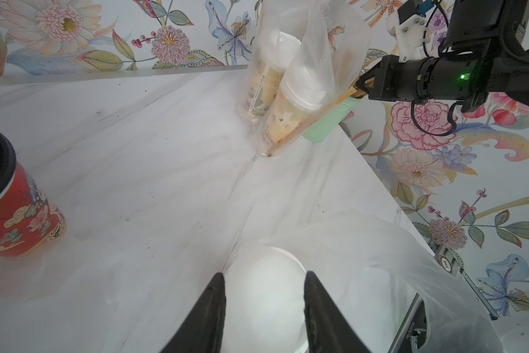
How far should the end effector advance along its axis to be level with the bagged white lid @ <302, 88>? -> Something like 27.1 cm.
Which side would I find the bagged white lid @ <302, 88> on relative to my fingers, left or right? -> My answer: right.
